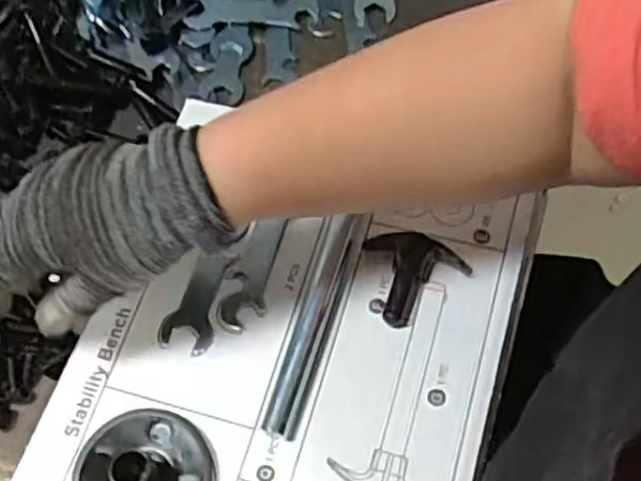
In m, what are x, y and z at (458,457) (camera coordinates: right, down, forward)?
(0.070, 0.112, 0.366)

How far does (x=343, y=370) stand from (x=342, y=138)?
140mm

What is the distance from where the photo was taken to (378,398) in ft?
1.268

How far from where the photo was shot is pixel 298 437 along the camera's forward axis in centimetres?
37.6

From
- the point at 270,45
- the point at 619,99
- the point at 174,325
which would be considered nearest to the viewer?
the point at 619,99

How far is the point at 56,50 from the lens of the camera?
530 mm

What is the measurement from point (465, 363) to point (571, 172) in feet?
0.372

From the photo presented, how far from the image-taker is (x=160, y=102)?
1.696ft

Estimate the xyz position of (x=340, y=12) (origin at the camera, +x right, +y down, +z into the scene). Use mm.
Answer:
(14, -163, 556)

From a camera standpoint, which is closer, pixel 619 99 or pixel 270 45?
pixel 619 99

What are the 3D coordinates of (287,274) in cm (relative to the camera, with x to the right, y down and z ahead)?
(-1.9, 2.1, 42.5)

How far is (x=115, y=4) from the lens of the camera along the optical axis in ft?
1.823

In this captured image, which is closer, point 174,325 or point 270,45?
point 174,325

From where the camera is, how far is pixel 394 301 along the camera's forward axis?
0.400 metres

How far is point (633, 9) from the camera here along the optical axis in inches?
11.55

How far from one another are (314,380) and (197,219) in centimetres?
12.1

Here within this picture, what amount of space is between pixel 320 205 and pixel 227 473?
14.7 centimetres

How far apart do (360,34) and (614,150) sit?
277mm

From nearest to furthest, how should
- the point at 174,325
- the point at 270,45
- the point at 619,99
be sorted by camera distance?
the point at 619,99, the point at 174,325, the point at 270,45

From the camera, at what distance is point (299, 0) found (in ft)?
1.820

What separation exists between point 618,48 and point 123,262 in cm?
22.1

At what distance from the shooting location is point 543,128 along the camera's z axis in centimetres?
31.9
